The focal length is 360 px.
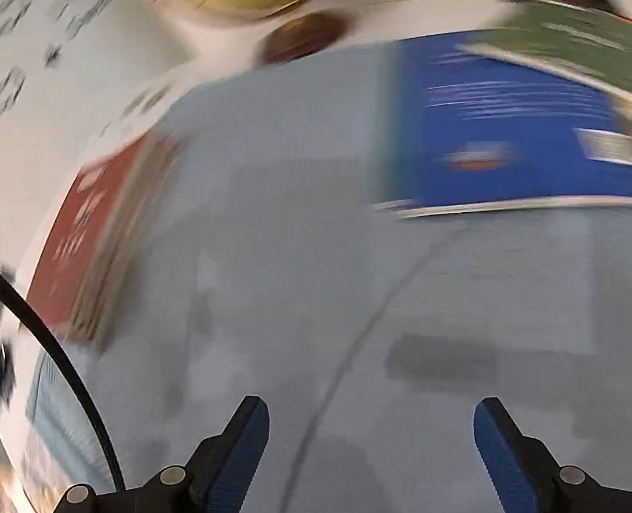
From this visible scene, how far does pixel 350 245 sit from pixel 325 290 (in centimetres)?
3.0

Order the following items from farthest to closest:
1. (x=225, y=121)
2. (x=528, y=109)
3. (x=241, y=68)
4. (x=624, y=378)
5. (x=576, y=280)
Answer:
(x=241, y=68) → (x=225, y=121) → (x=528, y=109) → (x=576, y=280) → (x=624, y=378)

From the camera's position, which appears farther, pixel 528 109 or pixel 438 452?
pixel 528 109

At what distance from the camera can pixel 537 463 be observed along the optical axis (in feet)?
0.206

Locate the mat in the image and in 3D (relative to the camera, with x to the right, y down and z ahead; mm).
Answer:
(364, 305), at (25, 26, 184)

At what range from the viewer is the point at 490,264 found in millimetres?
165

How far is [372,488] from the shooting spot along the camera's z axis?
136 mm

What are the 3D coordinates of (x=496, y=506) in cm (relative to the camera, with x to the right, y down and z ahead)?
(7.3, 10.4, 10.9)

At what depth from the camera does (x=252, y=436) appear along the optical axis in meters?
0.094

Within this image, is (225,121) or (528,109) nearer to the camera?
(528,109)

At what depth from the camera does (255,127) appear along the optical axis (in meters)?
0.324

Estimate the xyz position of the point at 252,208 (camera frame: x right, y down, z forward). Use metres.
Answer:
(-0.047, -0.036, 0.262)

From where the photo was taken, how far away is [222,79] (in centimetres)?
44.9

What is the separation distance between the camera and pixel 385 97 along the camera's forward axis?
26.0 centimetres

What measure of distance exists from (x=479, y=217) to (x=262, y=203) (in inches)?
5.93

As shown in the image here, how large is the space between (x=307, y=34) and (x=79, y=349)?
44.4 cm

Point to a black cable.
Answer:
[46, 335]

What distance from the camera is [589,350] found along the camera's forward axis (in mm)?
122

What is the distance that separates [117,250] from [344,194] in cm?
22.3

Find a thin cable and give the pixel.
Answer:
[341, 374]

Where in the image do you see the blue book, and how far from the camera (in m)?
[515,131], 0.190 m
